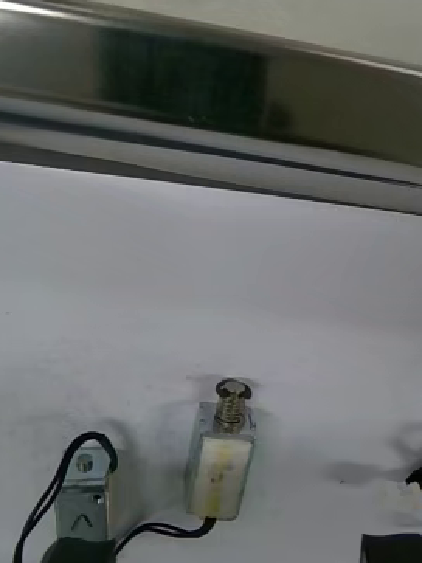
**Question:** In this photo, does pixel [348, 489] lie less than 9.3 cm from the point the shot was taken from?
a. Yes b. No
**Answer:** b.

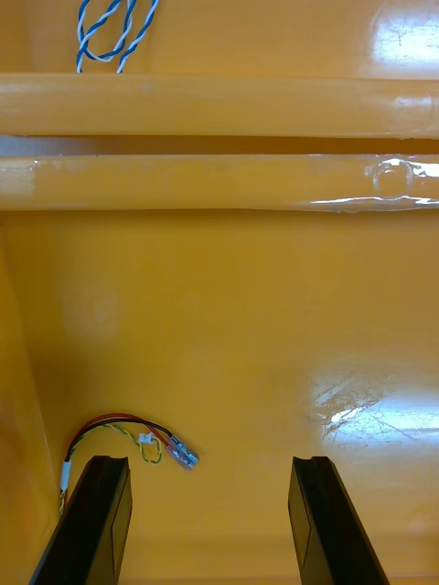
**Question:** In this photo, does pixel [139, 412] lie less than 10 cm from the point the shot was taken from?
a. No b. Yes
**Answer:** a.

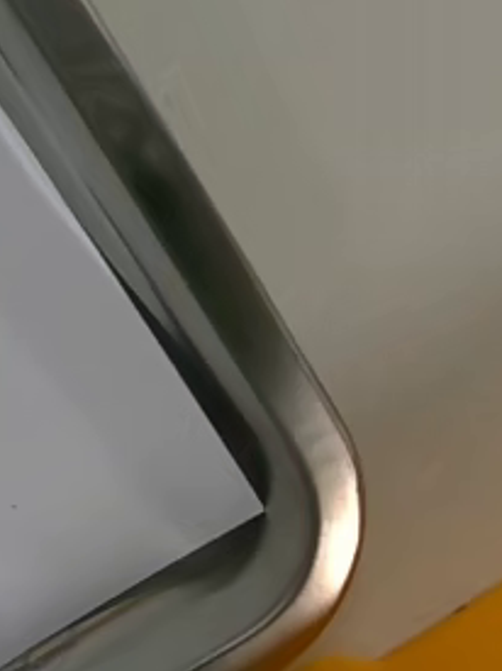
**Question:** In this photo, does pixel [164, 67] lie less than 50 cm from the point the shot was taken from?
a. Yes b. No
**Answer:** a.

